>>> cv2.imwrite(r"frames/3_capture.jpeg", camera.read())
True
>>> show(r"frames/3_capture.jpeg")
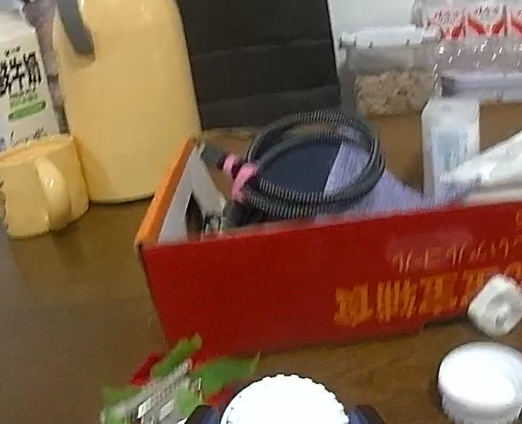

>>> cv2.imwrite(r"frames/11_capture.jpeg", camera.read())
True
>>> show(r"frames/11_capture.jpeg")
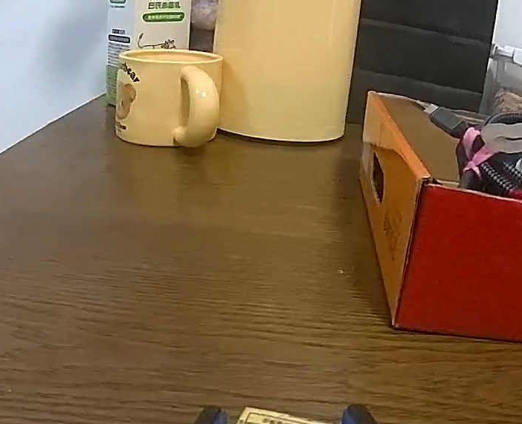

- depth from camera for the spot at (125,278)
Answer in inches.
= 10.5
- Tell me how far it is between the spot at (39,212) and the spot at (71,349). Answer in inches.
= 5.7
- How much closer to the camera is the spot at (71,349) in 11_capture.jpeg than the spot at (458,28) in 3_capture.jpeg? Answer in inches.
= 18.7
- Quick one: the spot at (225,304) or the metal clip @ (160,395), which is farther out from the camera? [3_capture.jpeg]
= spot at (225,304)
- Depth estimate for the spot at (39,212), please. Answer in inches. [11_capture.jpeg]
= 13.0
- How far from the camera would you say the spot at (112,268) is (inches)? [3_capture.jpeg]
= 16.0
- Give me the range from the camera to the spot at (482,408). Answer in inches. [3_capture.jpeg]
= 7.8
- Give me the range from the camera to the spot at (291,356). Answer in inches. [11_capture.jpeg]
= 8.6
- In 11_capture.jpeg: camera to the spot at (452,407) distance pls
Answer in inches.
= 7.7
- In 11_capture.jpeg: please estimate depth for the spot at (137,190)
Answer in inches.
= 14.8
